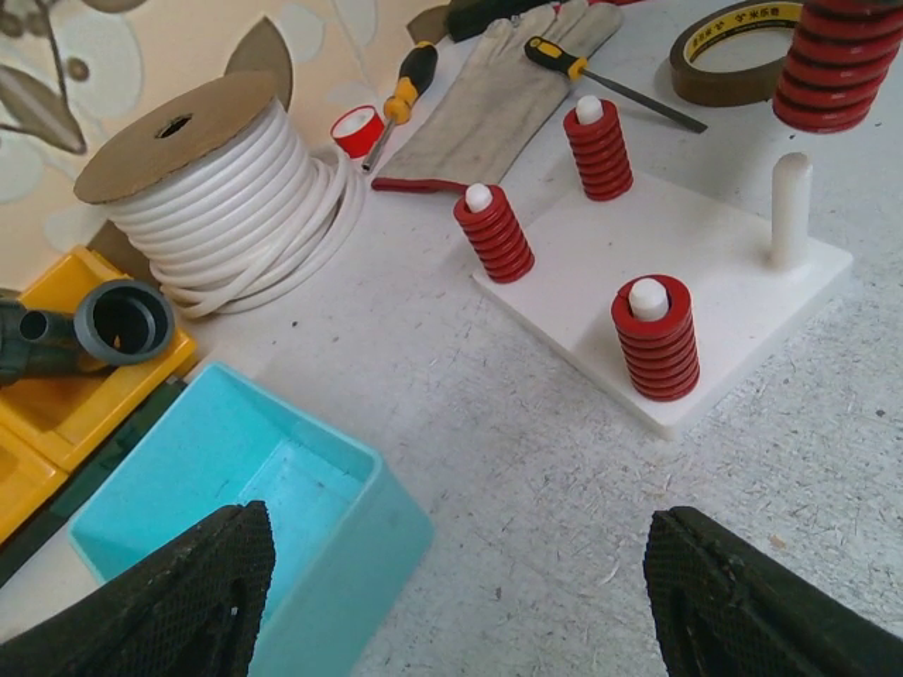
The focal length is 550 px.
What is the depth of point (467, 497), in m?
0.269
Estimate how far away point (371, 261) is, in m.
0.419
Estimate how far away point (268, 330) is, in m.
0.418
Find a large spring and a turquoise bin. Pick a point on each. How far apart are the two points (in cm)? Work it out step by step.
Large spring: pixel (484, 212), depth ~ 28.9 cm
Turquoise bin: pixel (230, 444), depth ~ 30.9 cm
Difference across the image ~ 19.0 cm
Depth difference = 30.9 - 28.9 = 2.0 cm
Straight-line distance = sqrt(difference across the image**2 + depth difference**2) = sqrt(19.0**2 + 2.0**2) = 19.1 cm
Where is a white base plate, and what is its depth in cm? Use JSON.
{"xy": [666, 229], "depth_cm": 30.1}
